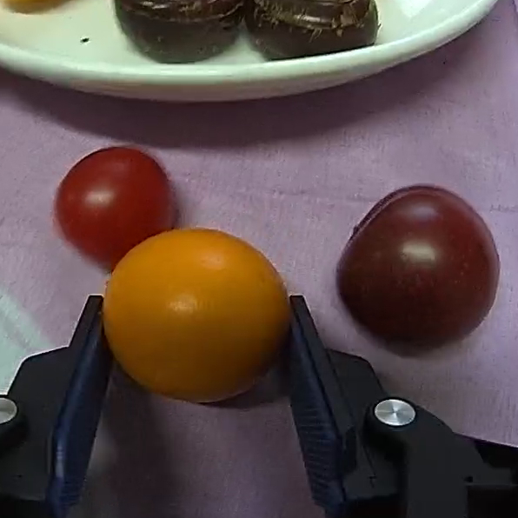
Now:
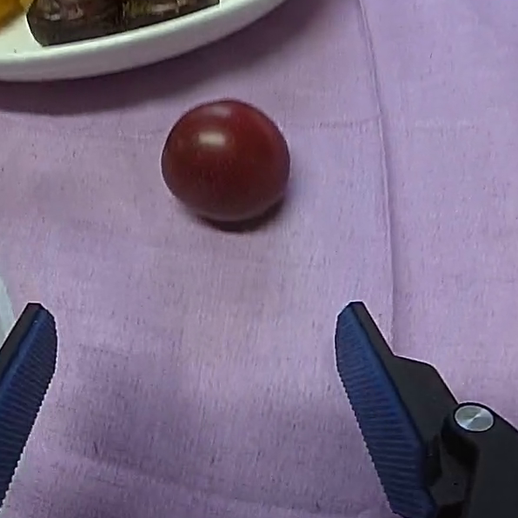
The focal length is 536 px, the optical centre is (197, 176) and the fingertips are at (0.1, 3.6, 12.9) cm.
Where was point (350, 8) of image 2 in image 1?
[513, 43]
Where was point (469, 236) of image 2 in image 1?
out of view
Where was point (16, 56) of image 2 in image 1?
[96, 69]
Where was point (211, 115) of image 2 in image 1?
[415, 217]
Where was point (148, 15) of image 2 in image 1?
[292, 26]
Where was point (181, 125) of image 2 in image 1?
[376, 227]
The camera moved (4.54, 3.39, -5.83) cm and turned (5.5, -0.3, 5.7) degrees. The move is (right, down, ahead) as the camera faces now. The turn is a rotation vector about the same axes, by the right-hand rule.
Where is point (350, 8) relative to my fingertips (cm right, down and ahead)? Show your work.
Match in image 1: (513, 43)
Lens distortion: too large to triangulate
Depth ≈ 23.9 cm
Right of the camera ≈ 7.3 cm
Down from the camera ≈ -8.0 cm
From the fingertips = (right, down, depth) - fingertips = (7.3, -8.0, 23.9) - (0.1, 3.6, 12.9) = (7.2, -11.6, 11.0) cm
Is that point where the fingertips would close? no
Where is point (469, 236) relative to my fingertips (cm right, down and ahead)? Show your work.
Match in image 1: out of view, so can't triangulate
Depth ≈ 15.6 cm
Right of the camera ≈ 8.8 cm
Down from the camera ≈ 2.0 cm
From the fingertips = (right, down, depth) - fingertips = (8.8, 2.0, 15.6) - (0.1, 3.6, 12.9) = (8.7, -1.6, 2.7) cm
Is that point where the fingertips would close? no
